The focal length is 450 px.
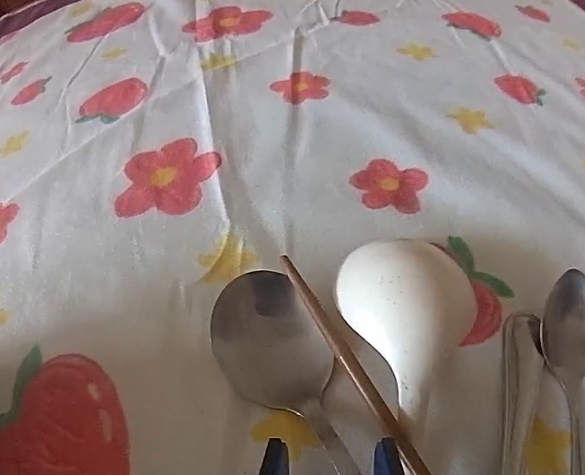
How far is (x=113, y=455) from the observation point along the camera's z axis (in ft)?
0.452

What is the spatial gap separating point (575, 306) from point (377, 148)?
12.2 centimetres

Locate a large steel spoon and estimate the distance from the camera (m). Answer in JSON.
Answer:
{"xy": [272, 342], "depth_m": 0.148}

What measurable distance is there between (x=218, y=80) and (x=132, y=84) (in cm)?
6.3

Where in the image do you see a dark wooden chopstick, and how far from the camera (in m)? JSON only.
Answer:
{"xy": [348, 355], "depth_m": 0.141}

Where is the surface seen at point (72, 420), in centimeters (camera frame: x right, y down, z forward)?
(-8.7, 6.5, 14.7)

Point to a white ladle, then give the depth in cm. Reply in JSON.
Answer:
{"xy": [405, 298], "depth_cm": 14.3}

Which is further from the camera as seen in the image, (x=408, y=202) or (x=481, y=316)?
(x=408, y=202)

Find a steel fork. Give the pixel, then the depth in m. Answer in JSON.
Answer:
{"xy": [515, 414], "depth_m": 0.136}

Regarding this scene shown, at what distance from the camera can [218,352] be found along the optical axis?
0.489 feet

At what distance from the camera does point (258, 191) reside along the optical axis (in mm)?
207

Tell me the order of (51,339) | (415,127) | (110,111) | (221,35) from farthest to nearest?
(221,35)
(110,111)
(415,127)
(51,339)

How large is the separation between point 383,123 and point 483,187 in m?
0.064

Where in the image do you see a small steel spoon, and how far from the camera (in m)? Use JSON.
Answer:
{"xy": [572, 326], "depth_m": 0.145}

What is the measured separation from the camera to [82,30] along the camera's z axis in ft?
1.199

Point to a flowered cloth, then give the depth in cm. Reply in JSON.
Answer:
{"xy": [333, 102], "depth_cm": 24.7}

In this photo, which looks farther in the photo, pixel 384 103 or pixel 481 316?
pixel 384 103

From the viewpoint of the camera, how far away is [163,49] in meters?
0.308

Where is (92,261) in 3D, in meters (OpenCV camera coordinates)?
(-0.092, 0.007, 0.192)

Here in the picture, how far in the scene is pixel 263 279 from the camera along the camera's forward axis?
0.159m

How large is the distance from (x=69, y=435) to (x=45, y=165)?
0.548 ft

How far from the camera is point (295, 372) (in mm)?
146

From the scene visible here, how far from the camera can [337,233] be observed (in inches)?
7.46
